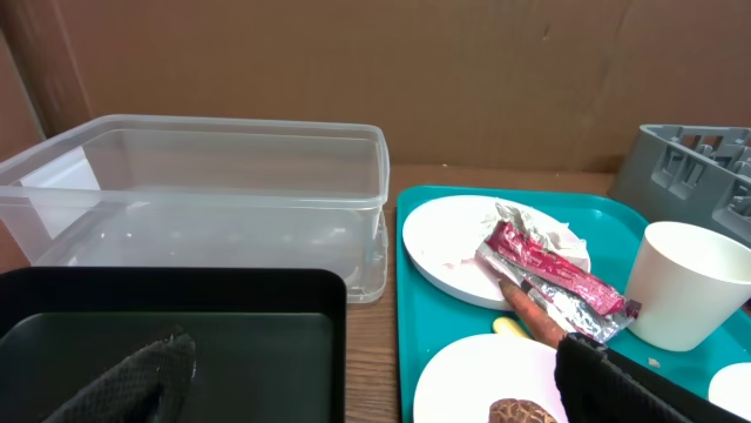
Prompt: Judging by the camera image, is 'the gripper is not to the left of the red wrapper' false or true?
Response: False.

Prompt: In the camera image, with column numbers increasing leftward, does the red wrapper have a smaller or larger column number than the gripper?
Response: Smaller.

